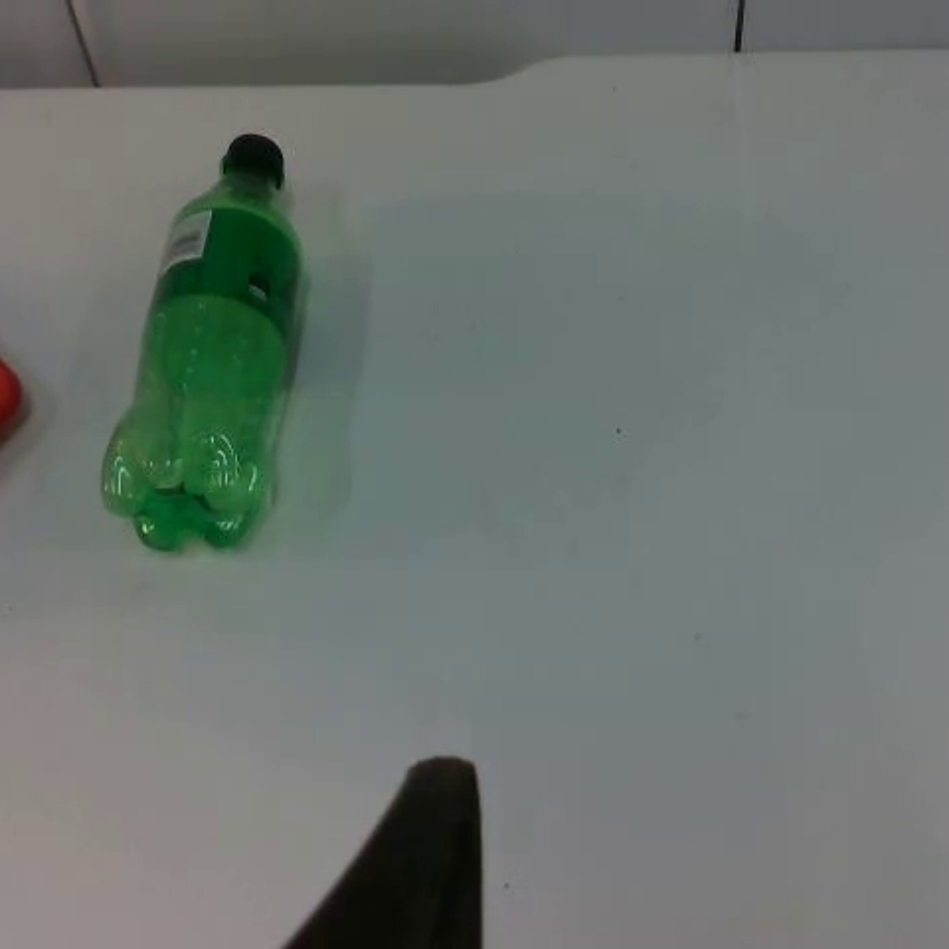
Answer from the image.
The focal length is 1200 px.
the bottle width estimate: 6 cm.
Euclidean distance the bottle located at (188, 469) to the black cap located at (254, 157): 21 cm.
